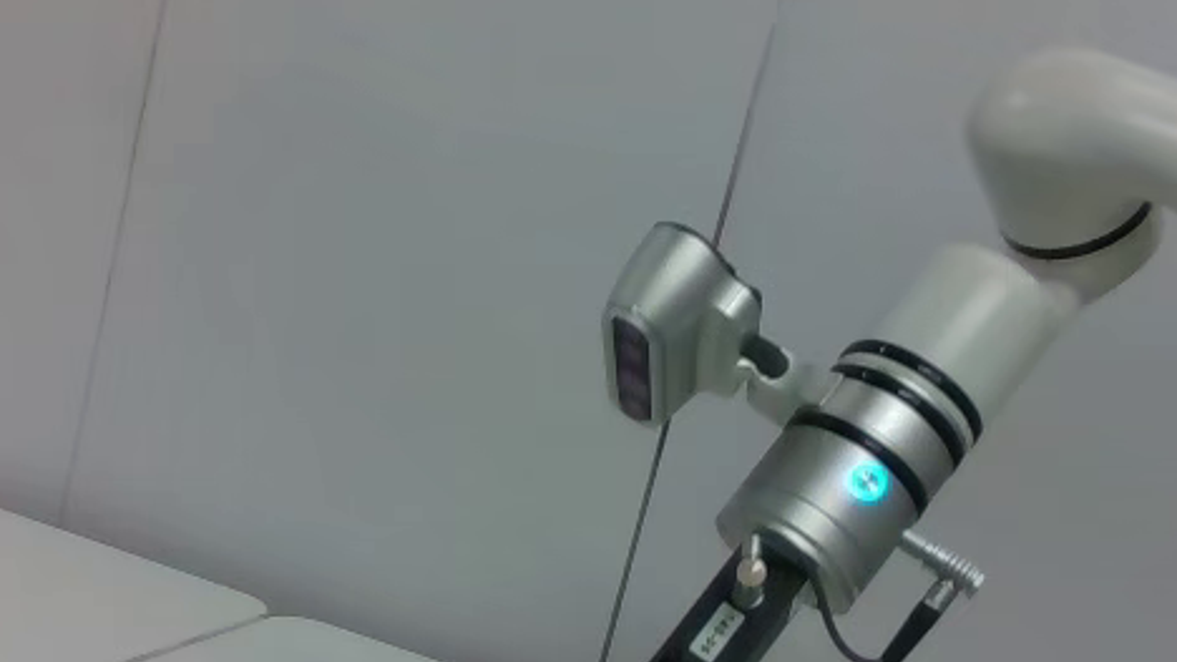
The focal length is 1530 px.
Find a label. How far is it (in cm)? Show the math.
Pixel: (715, 635)
Opposite edges: (698, 658), (734, 610)
Size in pixels = √((734 − 698)² + (658 − 610)²) = 60 px
True size ≈ 2.1 cm
Depth = focal length × true size / size in pixels = 1530 × 2.1 / 60 = 53.5 cm
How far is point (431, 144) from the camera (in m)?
0.85
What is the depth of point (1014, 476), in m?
0.78
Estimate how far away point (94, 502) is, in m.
0.93
